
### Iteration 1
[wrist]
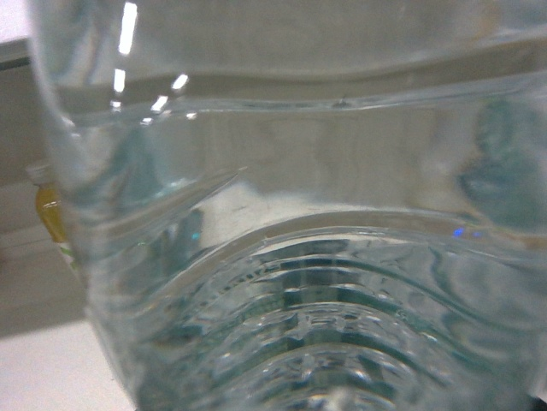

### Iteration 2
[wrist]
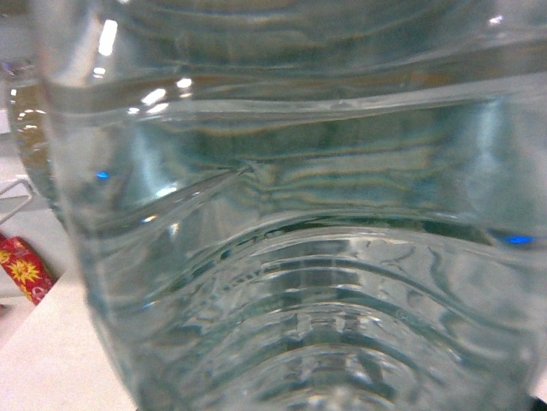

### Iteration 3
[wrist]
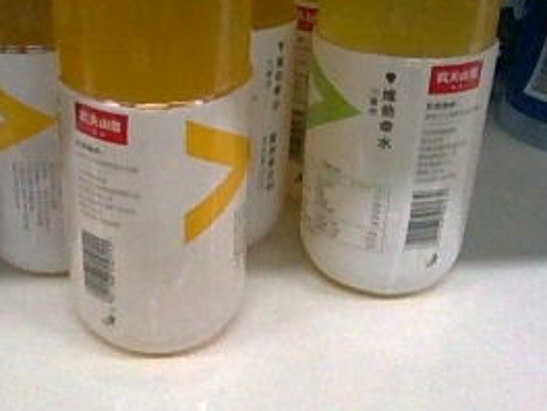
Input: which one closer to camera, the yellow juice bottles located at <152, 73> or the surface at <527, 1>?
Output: The yellow juice bottles located at <152, 73>
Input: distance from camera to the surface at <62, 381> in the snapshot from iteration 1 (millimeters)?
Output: 335 mm
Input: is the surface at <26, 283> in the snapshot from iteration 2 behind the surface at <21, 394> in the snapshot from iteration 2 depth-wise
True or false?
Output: True
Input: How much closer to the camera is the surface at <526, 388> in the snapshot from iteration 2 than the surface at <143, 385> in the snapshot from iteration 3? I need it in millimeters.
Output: 97 mm
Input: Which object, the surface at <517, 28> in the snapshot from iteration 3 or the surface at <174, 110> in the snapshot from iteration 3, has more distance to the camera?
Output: The surface at <517, 28> in the snapshot from iteration 3
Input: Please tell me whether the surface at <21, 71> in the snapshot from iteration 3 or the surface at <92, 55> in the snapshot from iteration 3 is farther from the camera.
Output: The surface at <21, 71> in the snapshot from iteration 3
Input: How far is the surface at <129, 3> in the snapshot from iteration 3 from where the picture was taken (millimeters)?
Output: 229 mm
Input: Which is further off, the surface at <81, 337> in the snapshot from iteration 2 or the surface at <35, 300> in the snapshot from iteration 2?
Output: The surface at <35, 300> in the snapshot from iteration 2
